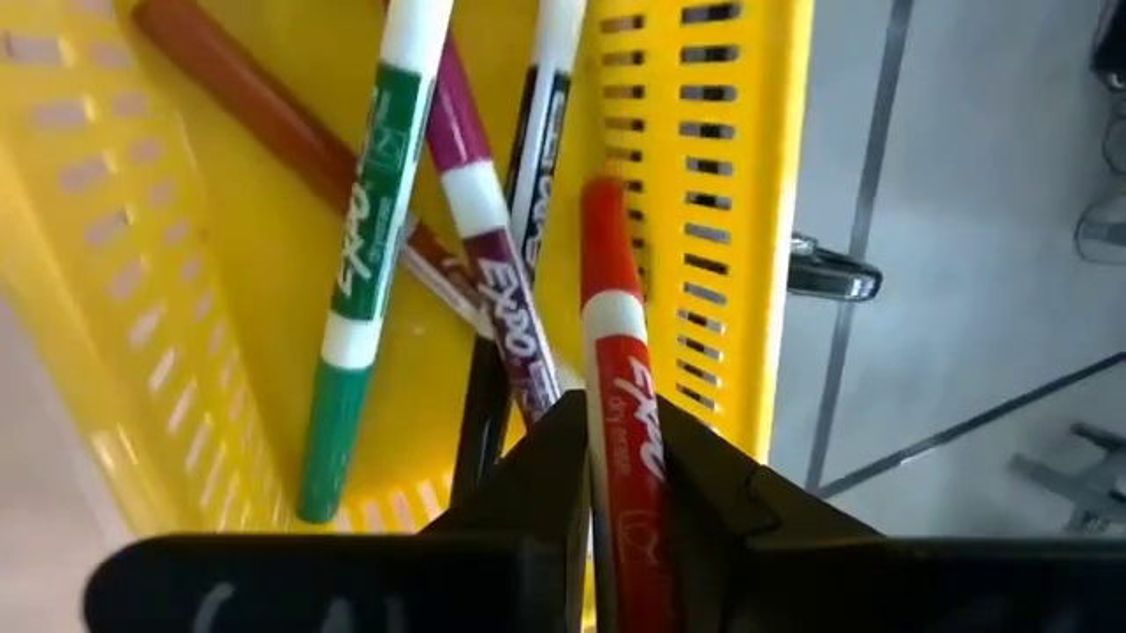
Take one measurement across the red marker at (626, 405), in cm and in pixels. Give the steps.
Actual size ~ 1.0 cm
Endpoints: (588, 409), (654, 403)
Size in the image = sqrt((654 - 588)**2 + (409 - 403)**2) = 66 px
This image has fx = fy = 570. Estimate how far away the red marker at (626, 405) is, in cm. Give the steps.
Depth = focal length * actual size / size in the image = 570 * 1.0 / 66 = 8.6 cm
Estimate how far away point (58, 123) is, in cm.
6.7
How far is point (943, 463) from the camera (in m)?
2.34
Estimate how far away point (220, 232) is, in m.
0.11
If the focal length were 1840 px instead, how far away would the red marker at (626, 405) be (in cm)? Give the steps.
Depth = focal length * actual size / size in the image = 1840 * 1.0 / 66 = 27.9 cm
